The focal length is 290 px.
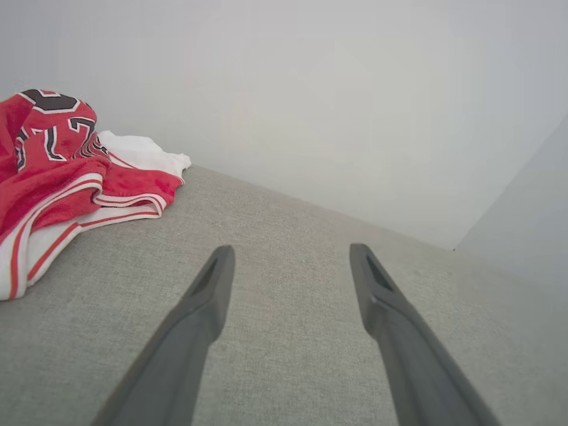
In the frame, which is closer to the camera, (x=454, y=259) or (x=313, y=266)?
(x=313, y=266)

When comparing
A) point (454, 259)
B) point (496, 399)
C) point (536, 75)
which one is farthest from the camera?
point (536, 75)

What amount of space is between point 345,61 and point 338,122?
113mm

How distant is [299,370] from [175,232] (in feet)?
0.540

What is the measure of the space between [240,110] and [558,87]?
2.111ft

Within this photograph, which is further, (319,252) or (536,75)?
(536,75)

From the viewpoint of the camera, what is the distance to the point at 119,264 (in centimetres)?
23.3

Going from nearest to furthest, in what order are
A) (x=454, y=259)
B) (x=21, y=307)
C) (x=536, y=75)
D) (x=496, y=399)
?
(x=21, y=307) < (x=496, y=399) < (x=454, y=259) < (x=536, y=75)

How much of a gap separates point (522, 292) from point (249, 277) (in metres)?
0.419

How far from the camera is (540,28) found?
475 millimetres

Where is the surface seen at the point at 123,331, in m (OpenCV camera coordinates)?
(-0.106, 0.079, 0.197)

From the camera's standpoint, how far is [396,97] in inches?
21.53

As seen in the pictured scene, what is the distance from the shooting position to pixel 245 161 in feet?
1.983

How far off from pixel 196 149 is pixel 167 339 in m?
0.562

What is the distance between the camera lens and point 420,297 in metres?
0.317

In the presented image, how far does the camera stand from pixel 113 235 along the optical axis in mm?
255

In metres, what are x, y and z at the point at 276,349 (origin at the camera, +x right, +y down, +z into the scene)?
(-0.006, 0.101, 0.218)

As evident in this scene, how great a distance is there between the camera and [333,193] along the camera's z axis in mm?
663

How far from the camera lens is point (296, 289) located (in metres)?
0.269

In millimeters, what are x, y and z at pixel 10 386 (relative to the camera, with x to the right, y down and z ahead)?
(-149, 95, 157)

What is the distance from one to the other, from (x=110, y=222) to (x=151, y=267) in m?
0.066

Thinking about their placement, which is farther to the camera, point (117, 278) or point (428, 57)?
point (428, 57)

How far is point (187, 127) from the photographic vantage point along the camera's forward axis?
1.834 feet
